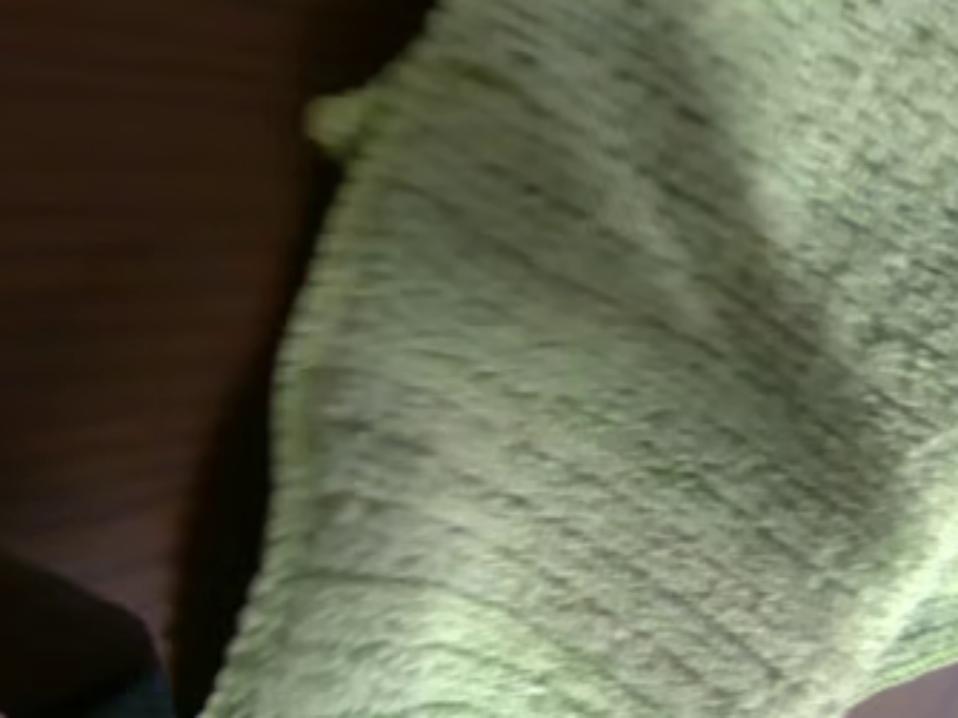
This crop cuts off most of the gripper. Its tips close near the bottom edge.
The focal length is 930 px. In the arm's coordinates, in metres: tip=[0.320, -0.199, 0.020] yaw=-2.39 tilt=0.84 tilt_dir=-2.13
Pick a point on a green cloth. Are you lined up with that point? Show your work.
Green cloth: pixel (750, 327)
Spot straight below the gripper: (416, 621)
Offset right in the image: about 0.033 m
Offset up in the image: about 0.035 m
Image right, in the arm's axes = (cos(yaw), sin(yaw)) = (cos(-2.39), sin(-2.39)) = (-0.731, -0.683)
Image up, in the arm's axes = (-sin(yaw), cos(yaw)) = (0.683, -0.731)
Move = offset right * image right + offset up * image up = 0.033 * (-0.731, -0.683) + 0.035 * (0.683, -0.731) = (0.000, -0.048) m
Target = tip + move = (0.320, -0.199) + (0.000, -0.048) = (0.320, -0.247) m
Length of the move = sqrt(0.000^2 + (-0.048)^2) = 0.048 m
Lined up (within 0.02 m)? 0.048 >= 0.02, so no
